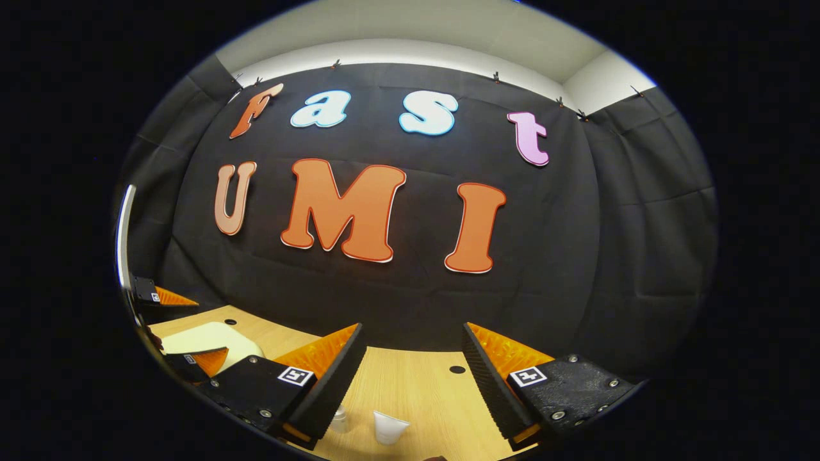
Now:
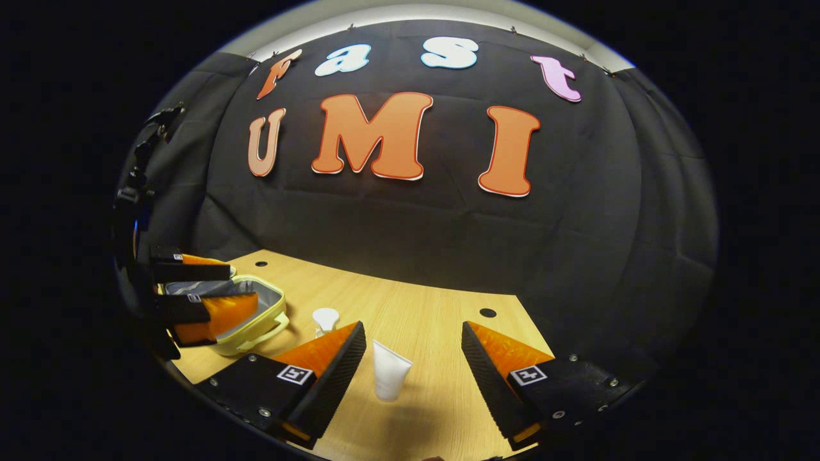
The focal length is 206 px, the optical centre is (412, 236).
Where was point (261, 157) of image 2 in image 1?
[229, 214]
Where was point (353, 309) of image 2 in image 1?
hidden
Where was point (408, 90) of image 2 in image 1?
[382, 162]
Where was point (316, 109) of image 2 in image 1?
[287, 171]
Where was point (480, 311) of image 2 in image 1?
[450, 369]
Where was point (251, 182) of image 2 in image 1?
[218, 237]
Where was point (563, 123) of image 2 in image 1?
[528, 191]
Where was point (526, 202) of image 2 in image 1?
[488, 276]
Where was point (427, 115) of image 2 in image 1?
[399, 194]
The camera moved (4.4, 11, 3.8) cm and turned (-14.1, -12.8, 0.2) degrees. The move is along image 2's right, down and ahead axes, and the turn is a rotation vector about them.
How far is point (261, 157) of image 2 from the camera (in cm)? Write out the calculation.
Same point in image 1: (229, 214)
Lens distortion: too large to triangulate
Depth by eye ≈ 59.6 cm
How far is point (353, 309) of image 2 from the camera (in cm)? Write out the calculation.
Same point in image 1: hidden, so can't triangulate
Depth by eye ≈ 50.4 cm
